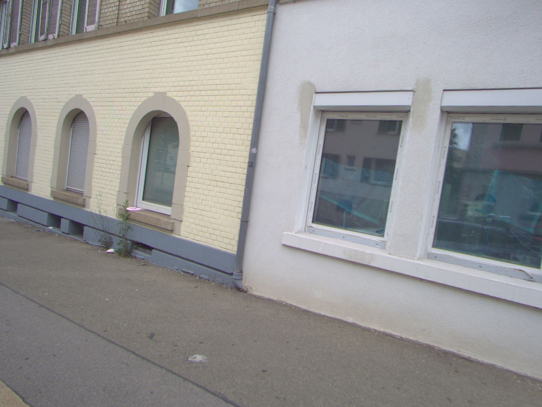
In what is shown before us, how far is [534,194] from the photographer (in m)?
3.14

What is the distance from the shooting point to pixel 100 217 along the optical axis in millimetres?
6557

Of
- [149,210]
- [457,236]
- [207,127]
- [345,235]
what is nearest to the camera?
[457,236]

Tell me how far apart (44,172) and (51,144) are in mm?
666

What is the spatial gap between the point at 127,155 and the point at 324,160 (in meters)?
3.86

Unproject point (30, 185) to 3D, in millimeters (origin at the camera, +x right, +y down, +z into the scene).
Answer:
(-5809, -412, 8321)

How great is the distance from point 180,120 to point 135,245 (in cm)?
230

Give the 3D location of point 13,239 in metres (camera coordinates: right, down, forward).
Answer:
(-5.11, 0.69, 6.78)

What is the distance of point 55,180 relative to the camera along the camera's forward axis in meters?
7.66

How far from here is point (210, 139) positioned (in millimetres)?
5167

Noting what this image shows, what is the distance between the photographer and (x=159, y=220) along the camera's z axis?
18.5ft

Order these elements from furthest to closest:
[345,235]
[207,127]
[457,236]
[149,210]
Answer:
[149,210] → [207,127] → [345,235] → [457,236]

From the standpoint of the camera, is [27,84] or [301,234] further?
[27,84]

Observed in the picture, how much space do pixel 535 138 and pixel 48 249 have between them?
7384mm

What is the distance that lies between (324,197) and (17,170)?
29.4 feet

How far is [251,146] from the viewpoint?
4.75 meters

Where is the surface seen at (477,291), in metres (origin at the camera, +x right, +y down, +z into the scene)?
(1.97, 0.81, 3.11)

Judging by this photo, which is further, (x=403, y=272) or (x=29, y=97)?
(x=29, y=97)

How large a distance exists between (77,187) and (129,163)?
2112mm

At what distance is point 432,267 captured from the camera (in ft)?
11.1

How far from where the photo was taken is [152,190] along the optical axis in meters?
6.39

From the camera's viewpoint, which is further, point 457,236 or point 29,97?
point 29,97

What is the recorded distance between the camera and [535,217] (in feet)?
10.2
